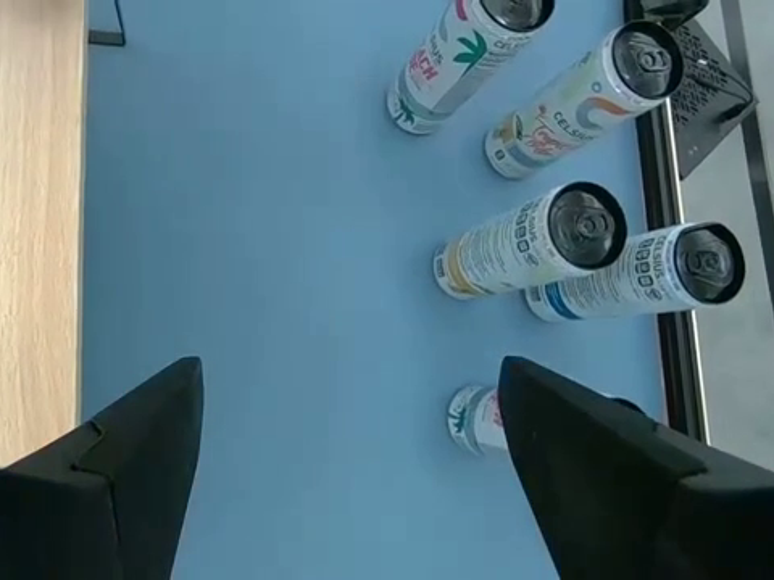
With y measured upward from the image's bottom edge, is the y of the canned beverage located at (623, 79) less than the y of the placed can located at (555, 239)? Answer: no
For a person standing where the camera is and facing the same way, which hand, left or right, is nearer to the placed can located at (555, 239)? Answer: right
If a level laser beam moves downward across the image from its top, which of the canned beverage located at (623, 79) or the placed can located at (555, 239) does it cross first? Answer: the canned beverage
